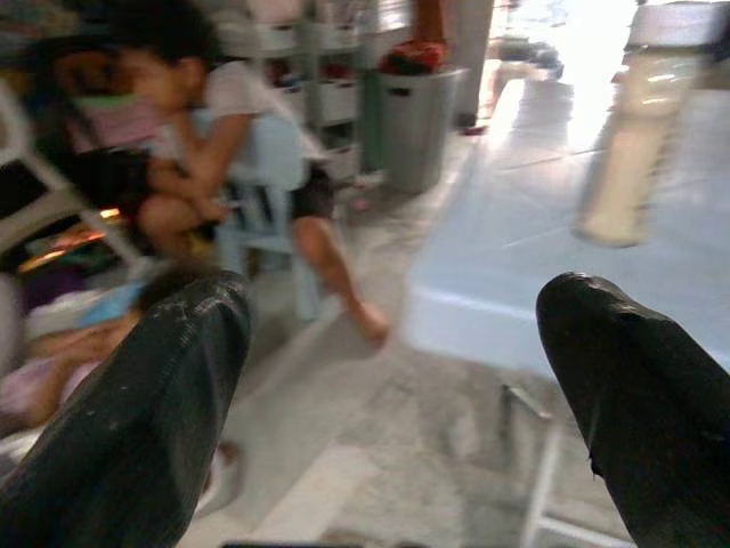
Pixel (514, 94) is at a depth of 76cm.
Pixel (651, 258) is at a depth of 31cm.
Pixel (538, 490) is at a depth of 74cm.
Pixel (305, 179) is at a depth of 119cm.
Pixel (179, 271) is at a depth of 83cm.
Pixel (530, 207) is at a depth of 37cm.
